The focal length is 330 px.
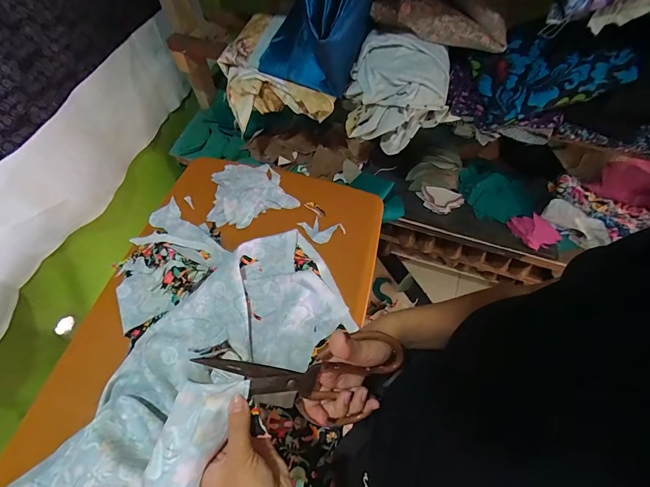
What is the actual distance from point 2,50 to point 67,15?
0.529ft

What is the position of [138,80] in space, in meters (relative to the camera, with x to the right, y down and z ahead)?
(-0.489, -0.428, 0.873)

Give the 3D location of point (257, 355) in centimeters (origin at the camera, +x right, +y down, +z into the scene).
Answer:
(-11.2, 18.7, 55.5)

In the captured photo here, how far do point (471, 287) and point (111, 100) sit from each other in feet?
4.757

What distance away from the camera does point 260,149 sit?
3.024 feet

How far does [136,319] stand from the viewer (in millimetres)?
600

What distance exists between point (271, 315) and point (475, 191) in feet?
1.999

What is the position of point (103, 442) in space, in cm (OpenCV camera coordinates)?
(-29.5, 26.6, 44.5)

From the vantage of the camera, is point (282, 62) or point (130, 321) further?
point (282, 62)

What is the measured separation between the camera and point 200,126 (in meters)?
0.989

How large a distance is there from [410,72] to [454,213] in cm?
37.9

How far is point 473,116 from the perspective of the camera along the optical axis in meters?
0.642

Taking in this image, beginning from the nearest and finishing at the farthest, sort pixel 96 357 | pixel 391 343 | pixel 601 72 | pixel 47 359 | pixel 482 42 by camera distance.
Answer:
1. pixel 391 343
2. pixel 601 72
3. pixel 482 42
4. pixel 96 357
5. pixel 47 359

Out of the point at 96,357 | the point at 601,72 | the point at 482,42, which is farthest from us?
the point at 96,357

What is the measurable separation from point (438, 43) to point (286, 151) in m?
0.444

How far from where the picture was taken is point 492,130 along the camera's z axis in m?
0.634

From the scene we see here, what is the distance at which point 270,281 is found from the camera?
61.0cm

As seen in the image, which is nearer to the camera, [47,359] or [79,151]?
[79,151]

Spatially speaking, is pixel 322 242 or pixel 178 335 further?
pixel 322 242

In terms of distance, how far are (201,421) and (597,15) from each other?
700 mm

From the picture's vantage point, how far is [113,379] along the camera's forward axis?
53.9 centimetres

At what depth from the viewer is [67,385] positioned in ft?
2.164

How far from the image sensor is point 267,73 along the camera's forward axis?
667mm
